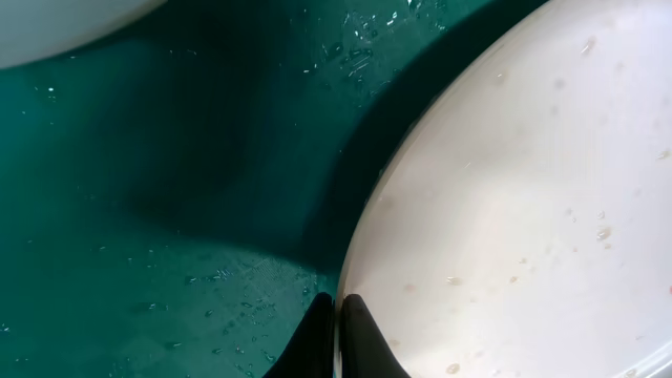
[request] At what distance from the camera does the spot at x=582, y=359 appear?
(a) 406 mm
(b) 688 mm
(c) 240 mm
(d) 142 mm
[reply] (d) 142 mm
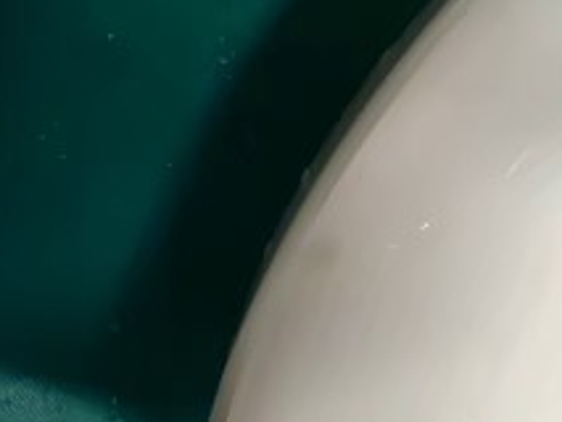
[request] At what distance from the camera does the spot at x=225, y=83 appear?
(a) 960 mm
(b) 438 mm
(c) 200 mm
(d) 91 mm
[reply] (d) 91 mm
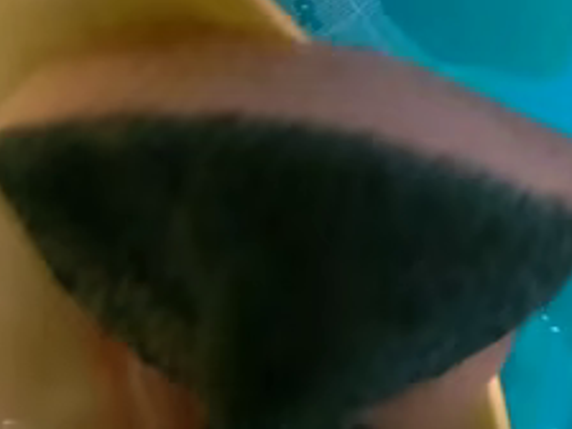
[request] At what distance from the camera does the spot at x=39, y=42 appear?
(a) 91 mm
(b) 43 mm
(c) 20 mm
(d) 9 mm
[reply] (a) 91 mm
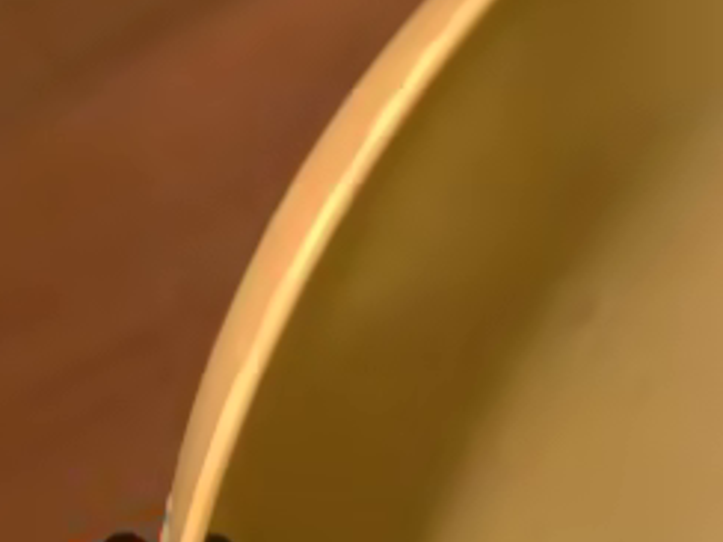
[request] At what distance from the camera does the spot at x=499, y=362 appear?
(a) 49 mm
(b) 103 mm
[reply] (b) 103 mm
